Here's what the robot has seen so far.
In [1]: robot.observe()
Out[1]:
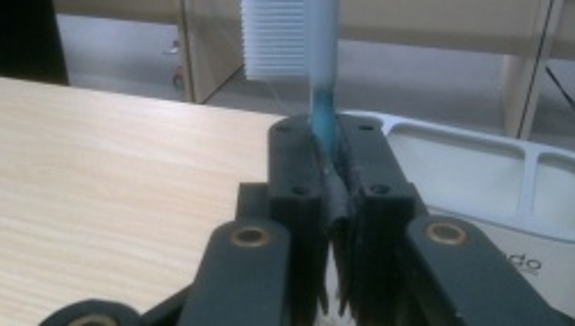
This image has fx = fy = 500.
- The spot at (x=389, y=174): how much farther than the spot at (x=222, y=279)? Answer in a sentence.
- The depth offset of the spot at (x=389, y=174) relative to the spot at (x=222, y=279) is 2.0cm.
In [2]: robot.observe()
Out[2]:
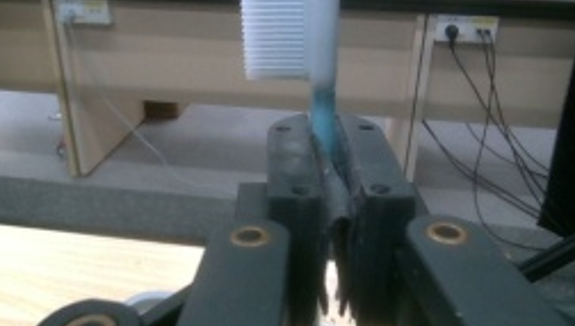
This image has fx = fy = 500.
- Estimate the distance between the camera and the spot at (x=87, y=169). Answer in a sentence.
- From the look of it, the spot at (x=87, y=169) is 183.8cm from the camera.
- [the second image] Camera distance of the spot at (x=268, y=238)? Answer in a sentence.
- The range from the camera to the spot at (x=268, y=238) is 7.1cm.
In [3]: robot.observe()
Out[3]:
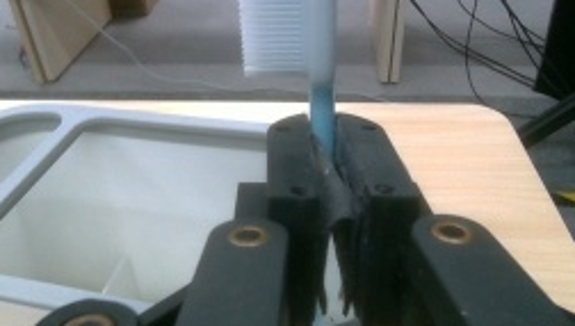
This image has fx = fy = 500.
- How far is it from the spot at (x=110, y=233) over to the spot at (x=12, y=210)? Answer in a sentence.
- The 3D distance between the spot at (x=110, y=233) and the spot at (x=12, y=210) comes to 5.5cm.
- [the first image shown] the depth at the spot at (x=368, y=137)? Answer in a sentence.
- The spot at (x=368, y=137) has a depth from the camera of 9.7cm.
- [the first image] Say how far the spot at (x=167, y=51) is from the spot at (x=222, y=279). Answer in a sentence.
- The spot at (x=167, y=51) and the spot at (x=222, y=279) are 250.5cm apart.
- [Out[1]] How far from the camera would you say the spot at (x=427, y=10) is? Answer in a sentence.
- Looking through the camera, the spot at (x=427, y=10) is about 149.9cm away.
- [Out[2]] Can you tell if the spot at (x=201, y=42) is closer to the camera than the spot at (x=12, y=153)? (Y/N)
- Y
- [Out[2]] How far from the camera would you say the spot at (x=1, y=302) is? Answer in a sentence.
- From where the picture was taken, the spot at (x=1, y=302) is about 42.7cm away.
